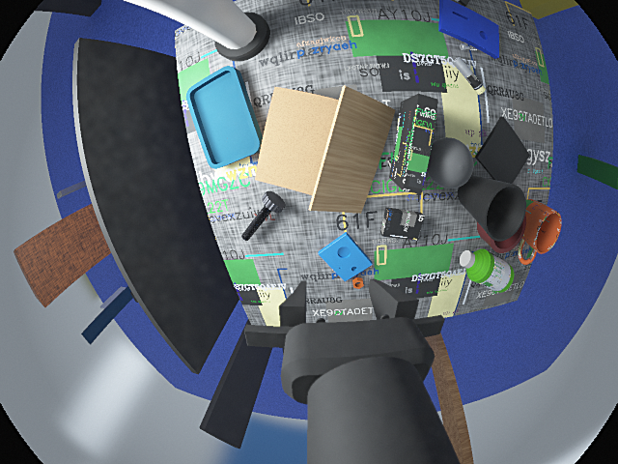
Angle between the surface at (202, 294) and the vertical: 0 deg
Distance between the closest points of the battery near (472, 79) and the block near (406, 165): 4.1 inches
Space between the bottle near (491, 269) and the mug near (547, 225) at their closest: 0.9 inches
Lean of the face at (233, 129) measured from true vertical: 90 deg
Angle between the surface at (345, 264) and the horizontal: 1 deg
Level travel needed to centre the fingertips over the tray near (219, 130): 9.4 inches
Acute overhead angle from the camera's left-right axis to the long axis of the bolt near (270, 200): 49 deg
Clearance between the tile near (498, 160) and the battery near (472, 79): 2.3 inches
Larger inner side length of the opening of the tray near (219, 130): 5.5 inches
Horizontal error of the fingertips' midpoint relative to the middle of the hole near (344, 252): 3.3 inches
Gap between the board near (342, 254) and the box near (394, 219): 1.8 inches
